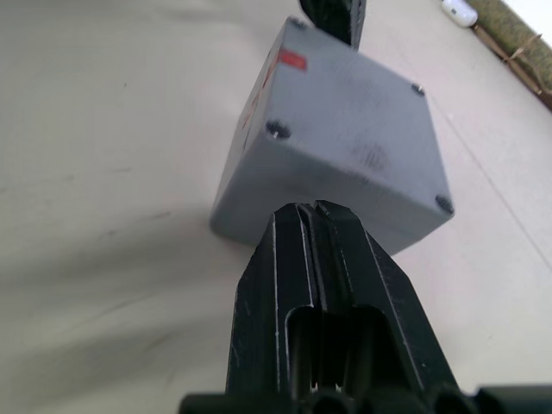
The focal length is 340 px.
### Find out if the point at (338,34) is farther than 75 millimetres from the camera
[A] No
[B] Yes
[B] Yes

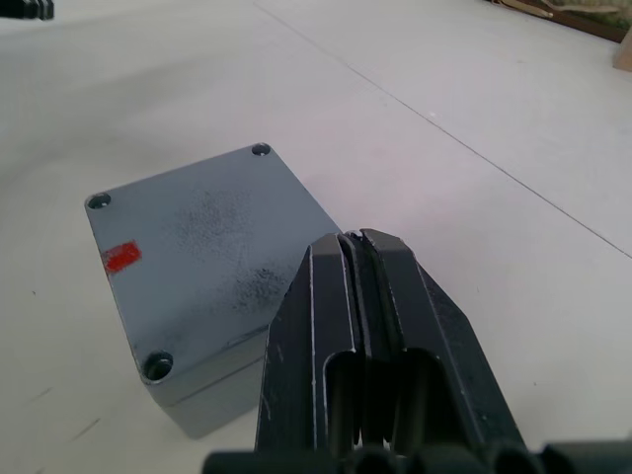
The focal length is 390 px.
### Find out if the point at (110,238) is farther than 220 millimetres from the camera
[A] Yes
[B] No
[B] No

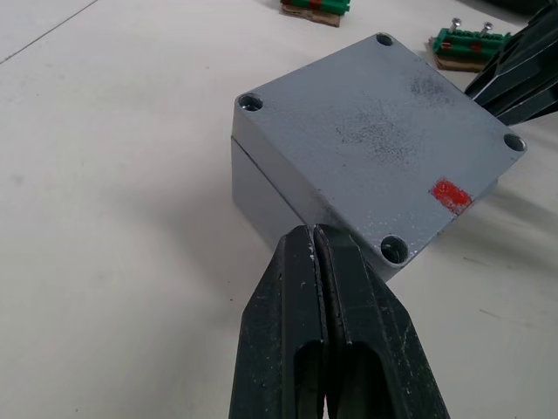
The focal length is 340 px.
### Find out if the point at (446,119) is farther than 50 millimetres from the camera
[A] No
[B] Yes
[B] Yes

